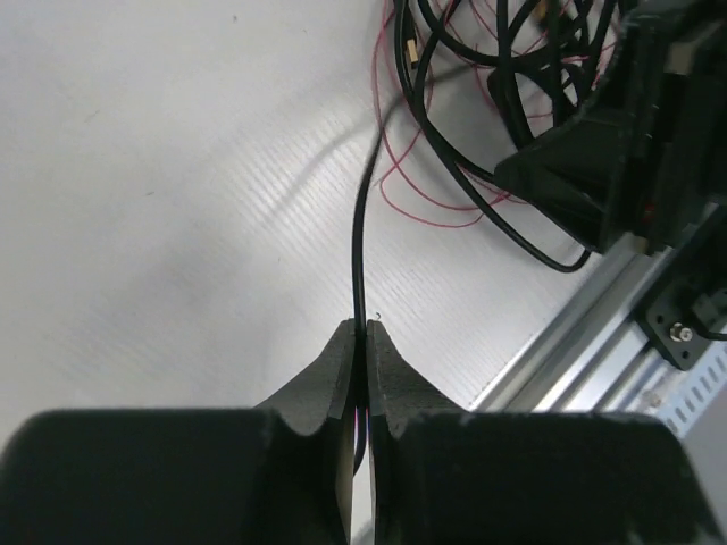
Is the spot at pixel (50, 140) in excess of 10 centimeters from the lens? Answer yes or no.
Yes.
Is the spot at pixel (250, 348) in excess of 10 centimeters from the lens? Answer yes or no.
Yes.
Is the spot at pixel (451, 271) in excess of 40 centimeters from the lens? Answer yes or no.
No.
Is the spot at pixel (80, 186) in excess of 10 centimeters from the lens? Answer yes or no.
Yes.
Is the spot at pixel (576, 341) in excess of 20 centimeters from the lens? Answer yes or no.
Yes.
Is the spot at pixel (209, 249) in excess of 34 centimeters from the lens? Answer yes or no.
No.
